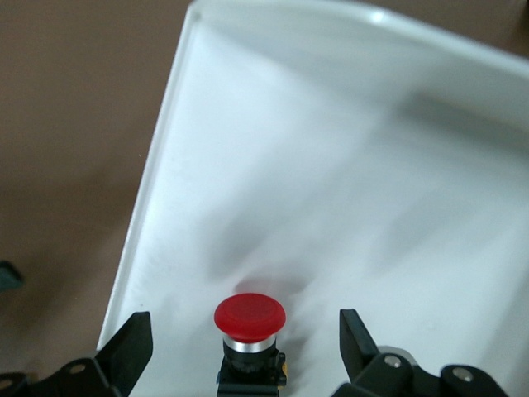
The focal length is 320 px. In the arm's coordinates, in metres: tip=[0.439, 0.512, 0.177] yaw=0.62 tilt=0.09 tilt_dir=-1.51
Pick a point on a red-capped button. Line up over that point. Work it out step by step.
Red-capped button: pixel (249, 318)
Where the gripper would land: (248, 298)
Error right in the picture ~ 0.001 m
Error up in the picture ~ -0.006 m
Picture right, in the arm's axes = (cos(yaw), sin(yaw)) = (cos(0.62), sin(0.62)) = (0.814, 0.581)
Picture up, in the arm's axes = (-sin(yaw), cos(yaw)) = (-0.581, 0.814)
Move = error right * picture right + error up * picture up = 0.001 * (0.814, 0.581) + (-0.006) * (-0.581, 0.814) = (0.004, -0.004) m
New position = tip + move = (0.439, 0.512) + (0.004, -0.004) = (0.443, 0.508) m
Distance to move = sqrt(0.004**2 + (-0.004)**2) = 0.006 m
Lined up to begin with (within 0.02 m)? 0.006 < 0.02, so yes
